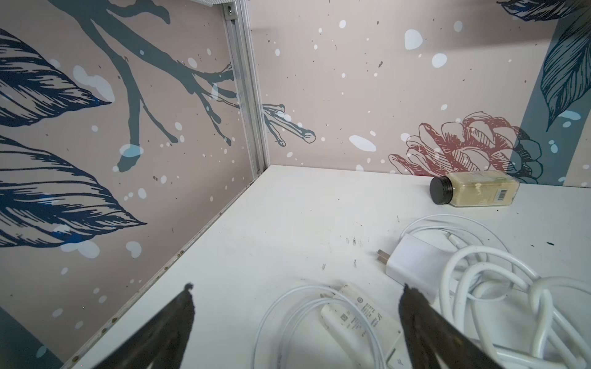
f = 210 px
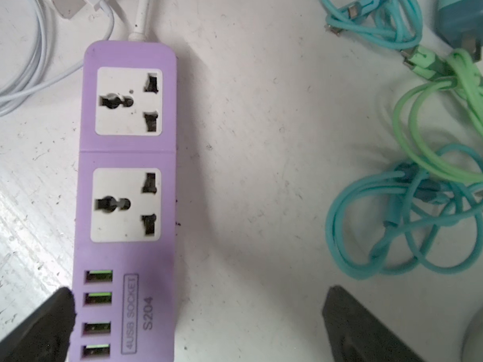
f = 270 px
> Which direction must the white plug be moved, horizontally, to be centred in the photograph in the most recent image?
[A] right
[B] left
A
